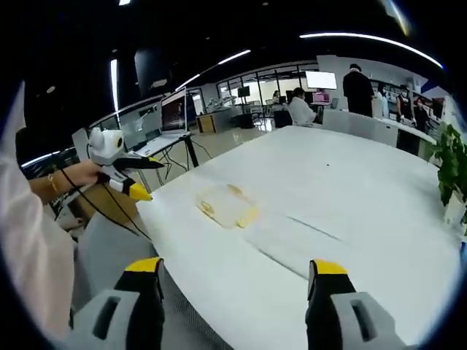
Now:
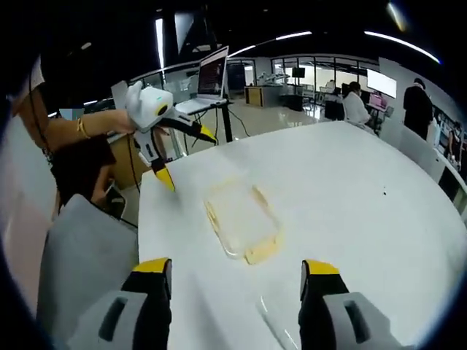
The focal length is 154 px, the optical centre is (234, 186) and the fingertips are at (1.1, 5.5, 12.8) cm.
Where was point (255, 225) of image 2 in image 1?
[236, 206]
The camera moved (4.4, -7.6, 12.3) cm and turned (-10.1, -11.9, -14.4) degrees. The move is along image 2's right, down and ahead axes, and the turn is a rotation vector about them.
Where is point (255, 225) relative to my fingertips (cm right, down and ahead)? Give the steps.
Match in image 1: (236, 206)
Lens distortion: small
Corrected for the turn = (236, 206) rotated by (10.1, 11.9, 14.4) degrees = (266, 183)
Parallax in y = 183 − 225 = -42 px
Pixels from centre = 183 − 186 = -3 px
Depth = (focal length × move down − pixels from centre × move ahead) ÷ parallax = (154 × (-7.6) − (-3) × 12.3) ÷ (-42) = (-1170.4 − (-36.9)) ÷ (-42) = -1133.5 ÷ (-42) = 27.0 cm
Right of the camera ≈ 3.6 cm
Down from the camera ≈ 7.0 cm
From the fingertips = (right, down, depth) − fingertips = (3.6, 7.0, 27.0) − (1.1, 5.5, 12.8) = (2.5, 1.5, 14.2) cm
Between the fingers? no
